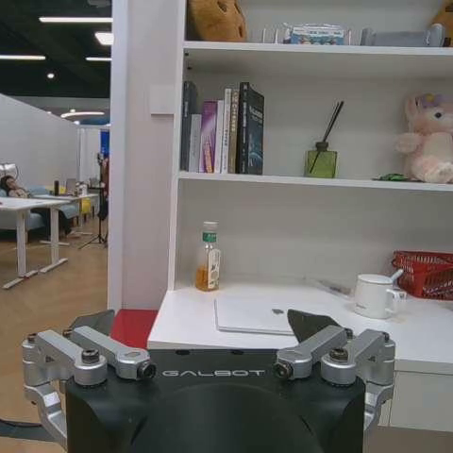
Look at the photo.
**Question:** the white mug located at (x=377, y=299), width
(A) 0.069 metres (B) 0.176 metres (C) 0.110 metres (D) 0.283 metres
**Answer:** C

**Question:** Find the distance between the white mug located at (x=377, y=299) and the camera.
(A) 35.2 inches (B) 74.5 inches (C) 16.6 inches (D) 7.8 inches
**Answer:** A

